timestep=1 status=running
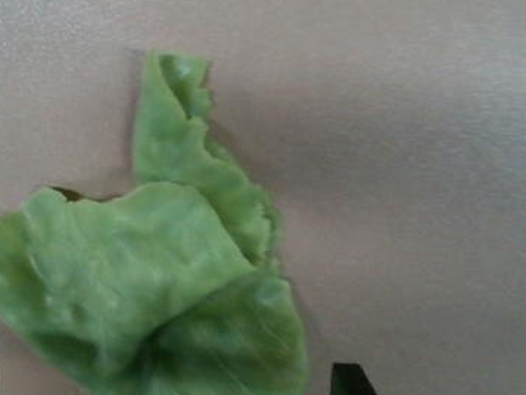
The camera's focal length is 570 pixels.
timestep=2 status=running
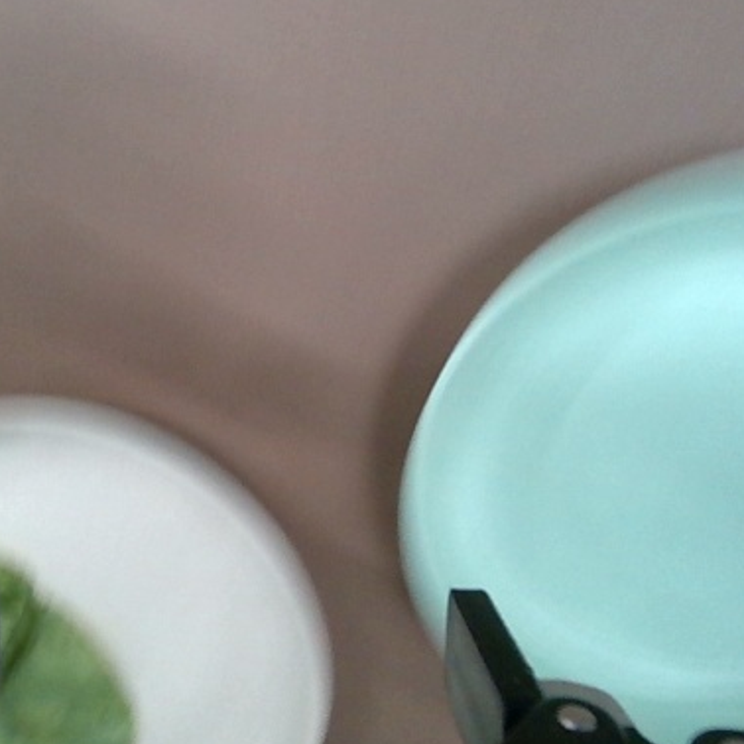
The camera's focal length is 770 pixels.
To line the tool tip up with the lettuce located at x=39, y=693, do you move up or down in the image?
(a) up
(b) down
b
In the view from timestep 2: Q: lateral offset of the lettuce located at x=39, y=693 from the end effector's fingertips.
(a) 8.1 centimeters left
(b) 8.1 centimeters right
a
